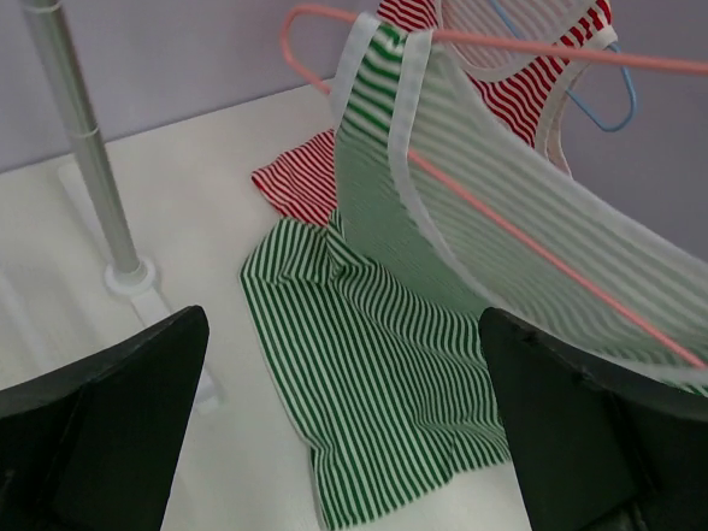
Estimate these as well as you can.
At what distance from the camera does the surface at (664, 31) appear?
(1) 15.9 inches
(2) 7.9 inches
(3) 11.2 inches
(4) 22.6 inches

4

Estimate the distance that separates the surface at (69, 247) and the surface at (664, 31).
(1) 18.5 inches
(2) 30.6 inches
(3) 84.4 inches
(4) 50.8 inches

2

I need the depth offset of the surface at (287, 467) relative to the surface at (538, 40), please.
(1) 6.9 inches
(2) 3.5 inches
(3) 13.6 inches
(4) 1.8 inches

2

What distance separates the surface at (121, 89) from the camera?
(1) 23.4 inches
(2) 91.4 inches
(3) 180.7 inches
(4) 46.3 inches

1

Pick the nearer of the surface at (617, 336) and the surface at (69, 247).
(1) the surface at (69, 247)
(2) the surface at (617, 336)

2

